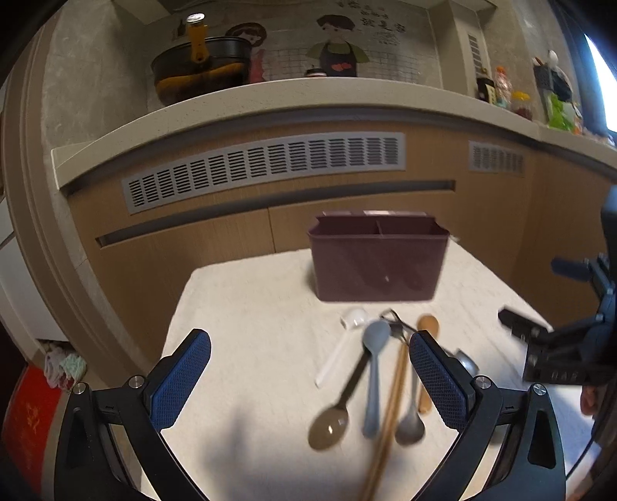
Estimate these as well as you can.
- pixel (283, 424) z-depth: 18.4 centimetres
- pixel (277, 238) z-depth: 47.6 centimetres
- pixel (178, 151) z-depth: 35.9 centimetres
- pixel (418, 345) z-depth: 9.8 centimetres
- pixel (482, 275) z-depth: 34.2 centimetres
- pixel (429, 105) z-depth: 35.5 centimetres
